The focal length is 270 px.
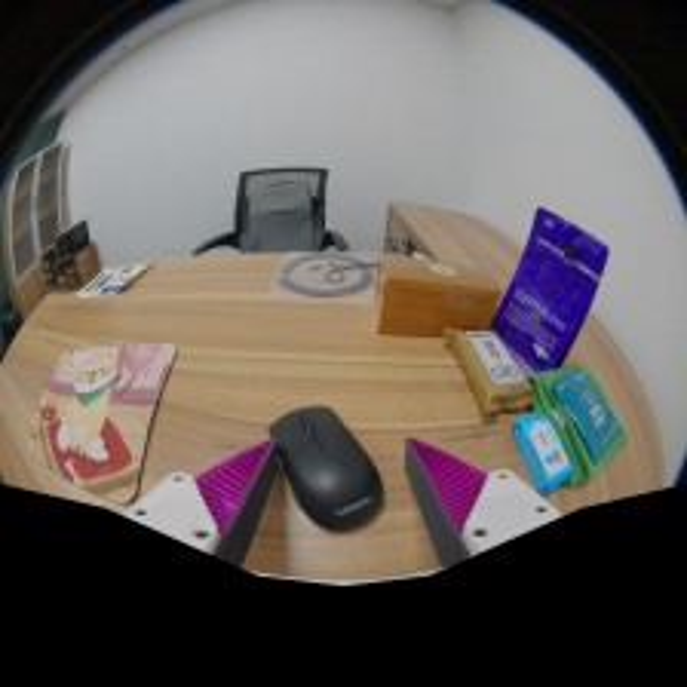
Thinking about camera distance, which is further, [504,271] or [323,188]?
[323,188]

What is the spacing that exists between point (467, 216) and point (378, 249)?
651 millimetres

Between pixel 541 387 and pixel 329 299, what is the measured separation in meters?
0.306

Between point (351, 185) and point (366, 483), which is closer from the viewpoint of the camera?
point (366, 483)

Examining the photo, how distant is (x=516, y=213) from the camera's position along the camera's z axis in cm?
80.7

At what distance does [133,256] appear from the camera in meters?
1.532

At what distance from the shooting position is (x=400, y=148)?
1.206 metres

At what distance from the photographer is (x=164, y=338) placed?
294mm

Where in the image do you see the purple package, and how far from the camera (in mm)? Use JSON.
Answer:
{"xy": [553, 292], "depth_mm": 250}

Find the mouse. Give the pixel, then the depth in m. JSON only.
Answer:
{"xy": [323, 467], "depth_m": 0.152}

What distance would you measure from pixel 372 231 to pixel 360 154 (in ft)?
1.613

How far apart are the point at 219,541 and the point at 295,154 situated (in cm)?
164.9

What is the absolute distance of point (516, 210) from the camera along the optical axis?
2.637ft

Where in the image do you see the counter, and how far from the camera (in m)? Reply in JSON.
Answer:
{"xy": [262, 354], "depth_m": 0.288}

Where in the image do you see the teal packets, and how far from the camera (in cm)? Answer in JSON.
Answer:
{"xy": [562, 424], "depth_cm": 19.8}

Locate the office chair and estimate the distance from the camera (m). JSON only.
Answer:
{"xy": [283, 210], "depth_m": 0.977}

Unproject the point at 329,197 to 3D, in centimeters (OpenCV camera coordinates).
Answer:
(-8.4, -84.7, 141.6)

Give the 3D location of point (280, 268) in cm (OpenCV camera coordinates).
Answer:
(-11.3, -13.1, 45.7)

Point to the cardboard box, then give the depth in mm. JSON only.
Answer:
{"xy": [440, 295], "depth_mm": 295}

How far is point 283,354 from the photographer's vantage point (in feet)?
0.954

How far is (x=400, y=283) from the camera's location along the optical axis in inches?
11.28

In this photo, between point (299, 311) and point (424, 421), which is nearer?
point (424, 421)

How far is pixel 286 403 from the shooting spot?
24.0 cm
